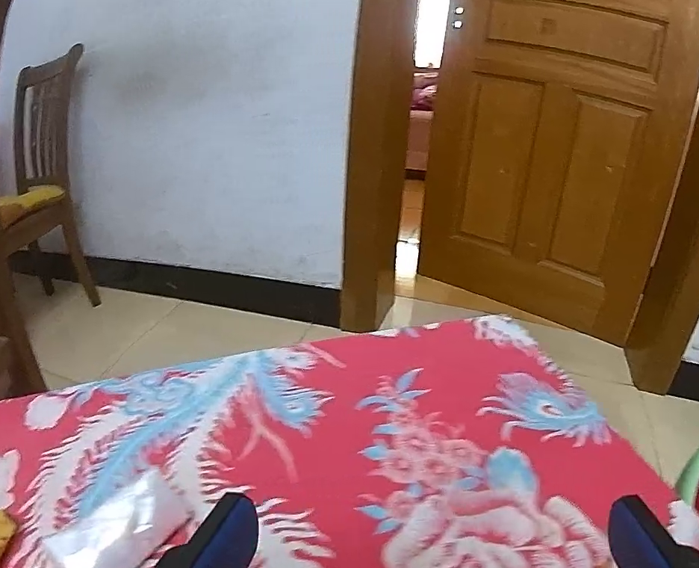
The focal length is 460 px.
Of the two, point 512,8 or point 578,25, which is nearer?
point 578,25

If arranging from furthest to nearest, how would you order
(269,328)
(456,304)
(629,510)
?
(456,304) → (269,328) → (629,510)

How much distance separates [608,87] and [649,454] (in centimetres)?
100.7

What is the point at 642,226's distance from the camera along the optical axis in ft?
3.713

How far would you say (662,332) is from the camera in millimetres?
1024

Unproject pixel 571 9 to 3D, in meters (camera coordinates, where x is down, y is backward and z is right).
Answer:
(-0.833, -1.046, 0.574)

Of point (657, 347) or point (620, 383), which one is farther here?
point (620, 383)

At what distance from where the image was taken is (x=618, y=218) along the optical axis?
1175 millimetres

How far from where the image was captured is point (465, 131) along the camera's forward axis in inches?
54.67

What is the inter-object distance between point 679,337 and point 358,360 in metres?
1.103

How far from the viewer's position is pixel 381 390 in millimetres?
285

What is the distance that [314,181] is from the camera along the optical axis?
47.15 inches

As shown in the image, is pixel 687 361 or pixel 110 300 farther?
pixel 110 300

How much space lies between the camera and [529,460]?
8.97 inches

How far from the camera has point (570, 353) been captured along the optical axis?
126.2 centimetres

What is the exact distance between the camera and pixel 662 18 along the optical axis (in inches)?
35.06

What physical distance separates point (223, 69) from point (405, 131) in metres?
0.540

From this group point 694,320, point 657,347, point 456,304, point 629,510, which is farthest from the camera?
point 456,304

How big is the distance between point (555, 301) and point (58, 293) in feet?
6.179

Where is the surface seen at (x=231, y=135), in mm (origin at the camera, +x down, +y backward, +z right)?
(-421, -1219, -338)

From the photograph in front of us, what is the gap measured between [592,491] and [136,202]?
5.051ft

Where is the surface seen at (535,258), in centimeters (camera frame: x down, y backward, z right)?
(-9.4, -138.9, 58.9)

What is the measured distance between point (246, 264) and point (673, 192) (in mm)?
1266
